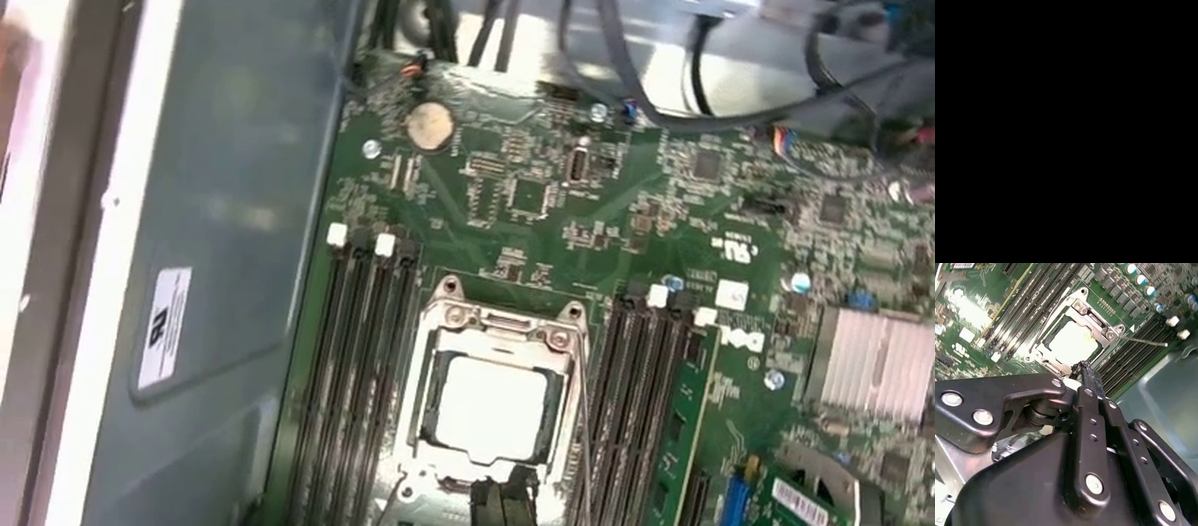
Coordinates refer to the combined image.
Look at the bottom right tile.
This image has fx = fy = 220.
Looking at this photo, is the cpu @ (x=1072, y=340) farther from the camera than the spot at (x=1096, y=433)? True or false?

True

How far is the spot at (x=1093, y=384) located from the cpu @ (x=1072, y=340)? I need it in centimeters.

10.3 centimetres

What depth would a depth sensor at the camera report for the spot at (x=1036, y=455)? I need it in centimeters.

7.4 centimetres

If I'm looking through this camera, how far away is the spot at (x=1101, y=288)? I need it in centimeters.

21.5 centimetres

What distance separates the spot at (x=1024, y=330) from the camera? I need it in centimeters.

23.3 centimetres

